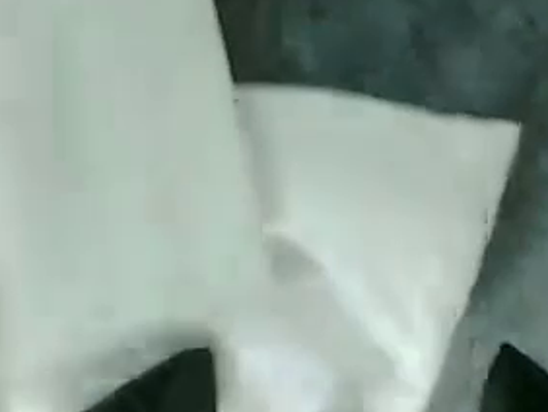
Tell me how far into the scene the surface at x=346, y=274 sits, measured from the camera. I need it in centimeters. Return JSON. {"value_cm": 12.2}
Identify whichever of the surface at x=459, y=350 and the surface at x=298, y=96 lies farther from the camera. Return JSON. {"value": "surface at x=459, y=350"}
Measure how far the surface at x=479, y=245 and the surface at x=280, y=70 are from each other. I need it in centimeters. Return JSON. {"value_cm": 3.8}
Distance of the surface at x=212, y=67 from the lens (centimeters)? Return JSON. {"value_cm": 10.4}
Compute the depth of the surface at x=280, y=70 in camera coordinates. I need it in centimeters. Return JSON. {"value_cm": 11.7}
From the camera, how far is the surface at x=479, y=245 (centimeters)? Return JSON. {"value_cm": 12.5}
